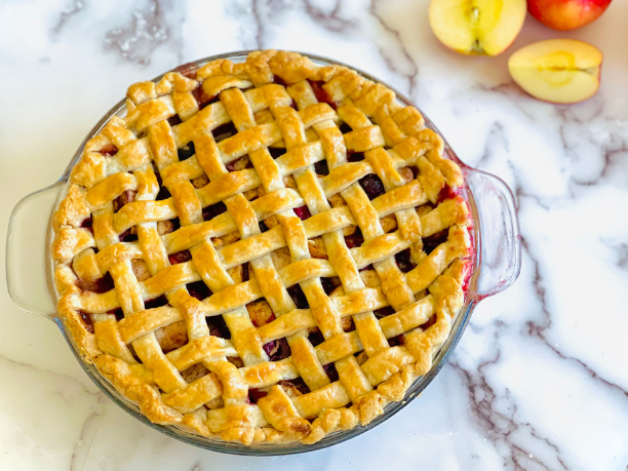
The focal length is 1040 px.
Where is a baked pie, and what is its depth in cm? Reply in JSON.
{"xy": [261, 247], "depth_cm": 56.7}
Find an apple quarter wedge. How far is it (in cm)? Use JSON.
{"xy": [557, 70], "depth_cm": 67.8}
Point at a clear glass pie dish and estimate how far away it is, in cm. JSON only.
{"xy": [482, 277], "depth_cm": 60.6}
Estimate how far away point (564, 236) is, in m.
0.669
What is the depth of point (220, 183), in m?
0.580
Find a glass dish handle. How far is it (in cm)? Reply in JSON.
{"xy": [31, 251], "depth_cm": 62.0}
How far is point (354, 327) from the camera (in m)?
0.568
